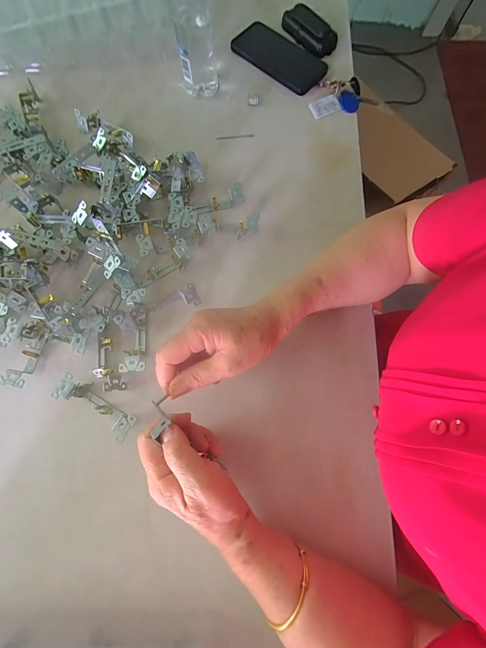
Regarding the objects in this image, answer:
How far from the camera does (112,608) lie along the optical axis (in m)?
0.30

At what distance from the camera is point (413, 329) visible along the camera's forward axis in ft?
0.84

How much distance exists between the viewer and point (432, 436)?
0.717 ft

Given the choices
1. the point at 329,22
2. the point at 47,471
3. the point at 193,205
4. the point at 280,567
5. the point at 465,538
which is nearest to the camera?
the point at 465,538

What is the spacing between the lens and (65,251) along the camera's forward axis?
1.216 ft

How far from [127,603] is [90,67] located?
77.2 centimetres

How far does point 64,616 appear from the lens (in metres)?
0.29

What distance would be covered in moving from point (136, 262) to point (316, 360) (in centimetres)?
27.1

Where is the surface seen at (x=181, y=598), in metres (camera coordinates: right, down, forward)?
(-0.067, 0.302, 0.306)

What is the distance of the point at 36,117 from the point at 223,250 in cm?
36.5

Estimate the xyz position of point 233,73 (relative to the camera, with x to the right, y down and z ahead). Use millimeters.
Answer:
(-16, -430, 479)

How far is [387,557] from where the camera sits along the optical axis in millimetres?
303

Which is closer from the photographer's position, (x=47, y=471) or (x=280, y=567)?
(x=280, y=567)

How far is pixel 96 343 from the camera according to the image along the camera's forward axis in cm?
36.2

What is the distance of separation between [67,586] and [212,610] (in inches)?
6.33

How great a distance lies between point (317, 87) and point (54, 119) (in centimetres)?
44.0

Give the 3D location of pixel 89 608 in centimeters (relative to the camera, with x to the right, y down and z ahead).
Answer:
(-16.5, 30.5, 29.9)

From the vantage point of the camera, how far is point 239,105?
18.29 inches

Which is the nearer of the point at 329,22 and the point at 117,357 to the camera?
the point at 117,357

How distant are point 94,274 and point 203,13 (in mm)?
398

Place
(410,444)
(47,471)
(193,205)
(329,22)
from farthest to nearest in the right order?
(329,22)
(193,205)
(47,471)
(410,444)

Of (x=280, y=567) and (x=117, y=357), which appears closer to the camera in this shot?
(x=280, y=567)

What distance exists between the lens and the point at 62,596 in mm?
300
